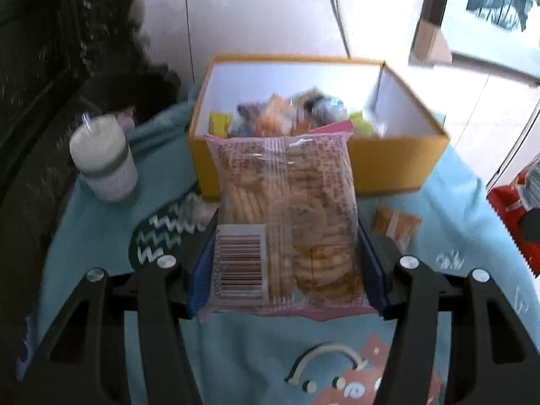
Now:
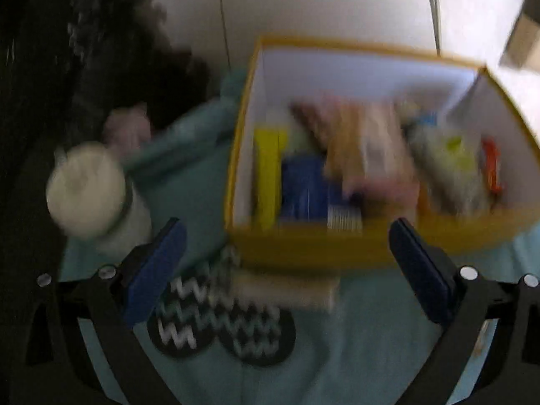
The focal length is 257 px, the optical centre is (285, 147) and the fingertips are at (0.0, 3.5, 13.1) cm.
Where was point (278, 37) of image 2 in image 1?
[226, 55]
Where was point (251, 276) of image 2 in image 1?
[206, 204]
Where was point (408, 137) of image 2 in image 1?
[312, 110]
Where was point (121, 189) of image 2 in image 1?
[123, 143]
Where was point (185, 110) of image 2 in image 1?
[164, 108]
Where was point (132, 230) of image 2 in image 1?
[125, 175]
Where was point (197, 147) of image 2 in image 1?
[172, 130]
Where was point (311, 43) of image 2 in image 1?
[250, 58]
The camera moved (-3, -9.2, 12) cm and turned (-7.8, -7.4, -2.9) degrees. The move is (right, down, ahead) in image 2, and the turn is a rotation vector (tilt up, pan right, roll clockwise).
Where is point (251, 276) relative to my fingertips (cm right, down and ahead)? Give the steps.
Match in image 1: (206, 204)
Lens distortion: too large to triangulate
Depth by eye ~ 21.0 cm
Right of the camera ~ -3.1 cm
Down from the camera ~ 11.6 cm
Offset = (right, down, depth) - fingertips = (-3.1, 11.6, 21.0) - (0.0, 3.5, 13.1) = (-3.1, 8.1, 7.9) cm
Between the fingers? no
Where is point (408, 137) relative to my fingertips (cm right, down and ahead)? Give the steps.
Match in image 1: (312, 110)
Lens distortion: small
Corrected for the turn = (312, 110) rotated by (7.8, 7.4, 2.9) degrees = (350, 74)
Shift in y = 74 - 137 = -63 px
Pixels from centre = 74 - 147 = -73 px
Depth = (focal length * move down - pixels from centre * move ahead) / shift = (257 * (-9.2) - (-73) * 12) / (-63) = (-2364.4 - (-876)) / (-63) = -1488.4 / (-63) = 23.6 cm
Right of the camera ~ 12.3 cm
Down from the camera ~ -1.0 cm
Offset = (right, down, depth) - fingertips = (12.3, -1.0, 23.6) - (0.0, 3.5, 13.1) = (12.3, -4.5, 10.5) cm
Between the fingers? no
